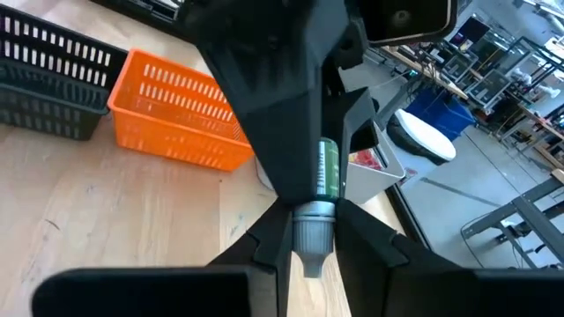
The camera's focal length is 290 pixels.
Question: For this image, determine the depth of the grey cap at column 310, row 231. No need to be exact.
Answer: 9 cm or so.

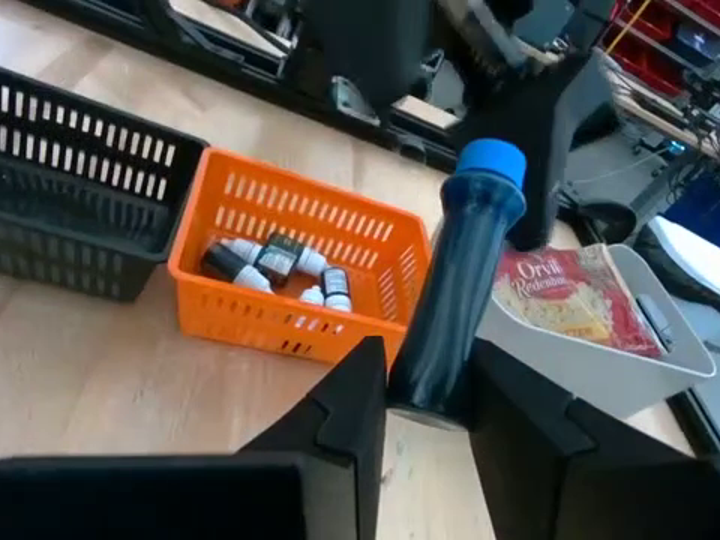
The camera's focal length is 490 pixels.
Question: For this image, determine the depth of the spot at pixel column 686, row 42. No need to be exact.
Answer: 372 cm or so.

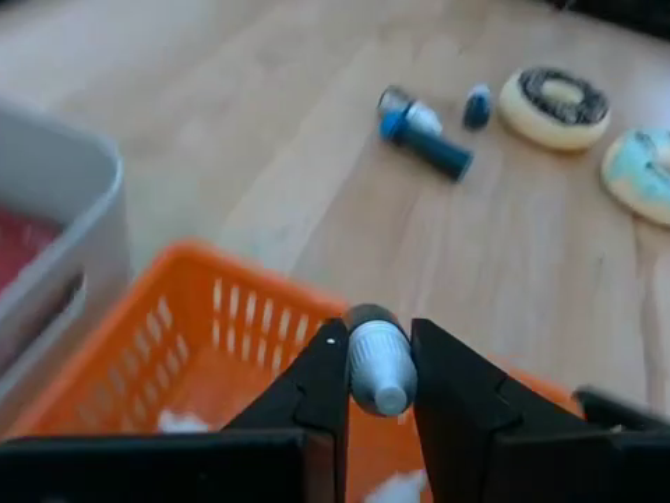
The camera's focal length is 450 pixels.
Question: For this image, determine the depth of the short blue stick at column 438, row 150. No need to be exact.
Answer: 29 cm or so.

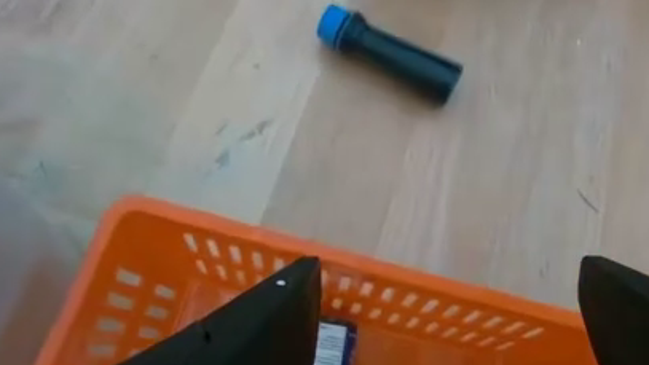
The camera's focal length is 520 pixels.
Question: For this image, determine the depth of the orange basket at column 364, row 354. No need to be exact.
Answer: 20 cm or so.

